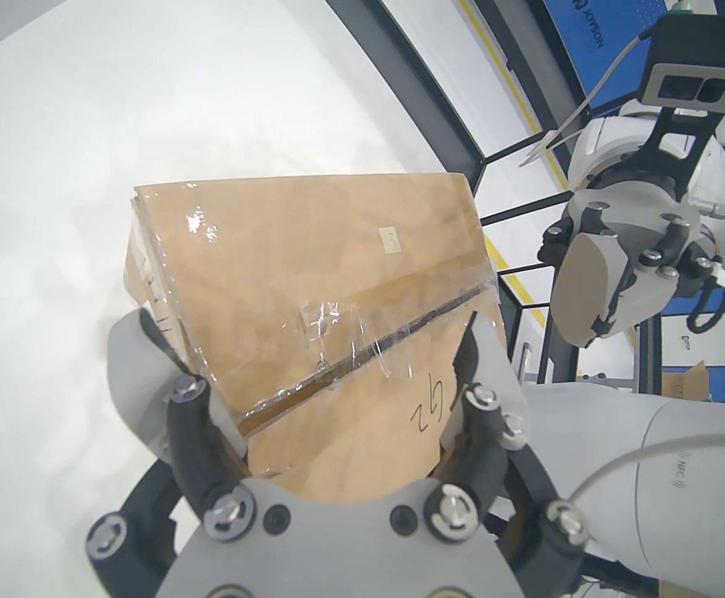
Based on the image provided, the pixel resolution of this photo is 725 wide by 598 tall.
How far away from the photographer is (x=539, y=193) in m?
2.536

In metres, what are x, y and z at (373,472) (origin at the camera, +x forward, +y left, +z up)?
(0.193, -0.008, -0.115)

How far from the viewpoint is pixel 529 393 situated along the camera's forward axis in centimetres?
52.9

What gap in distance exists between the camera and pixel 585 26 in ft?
6.579

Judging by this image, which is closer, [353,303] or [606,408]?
[353,303]

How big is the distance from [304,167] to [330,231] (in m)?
0.240

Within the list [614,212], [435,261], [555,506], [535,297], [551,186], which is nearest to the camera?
[555,506]

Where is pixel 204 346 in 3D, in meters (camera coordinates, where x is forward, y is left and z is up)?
(0.131, 0.073, -0.022)

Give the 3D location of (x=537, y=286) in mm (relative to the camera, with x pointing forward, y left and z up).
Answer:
(2267, -1307, 92)

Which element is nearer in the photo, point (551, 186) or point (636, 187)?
point (636, 187)

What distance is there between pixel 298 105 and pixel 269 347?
1.226 feet

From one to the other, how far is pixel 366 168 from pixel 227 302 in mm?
392

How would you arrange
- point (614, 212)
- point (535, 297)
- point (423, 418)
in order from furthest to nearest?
point (535, 297) → point (423, 418) → point (614, 212)

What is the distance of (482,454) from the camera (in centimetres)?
7.5

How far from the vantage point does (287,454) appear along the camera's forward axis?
14.9 centimetres

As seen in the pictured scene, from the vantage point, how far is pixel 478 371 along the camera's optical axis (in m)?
0.099

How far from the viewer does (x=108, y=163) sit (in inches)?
9.67

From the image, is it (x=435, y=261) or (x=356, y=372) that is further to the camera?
(x=435, y=261)

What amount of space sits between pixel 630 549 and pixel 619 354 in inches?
151.33

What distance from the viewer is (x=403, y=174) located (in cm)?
25.6

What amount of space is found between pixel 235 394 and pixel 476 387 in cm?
10.7

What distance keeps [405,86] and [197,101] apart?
0.805 m

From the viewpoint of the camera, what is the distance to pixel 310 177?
19.0cm
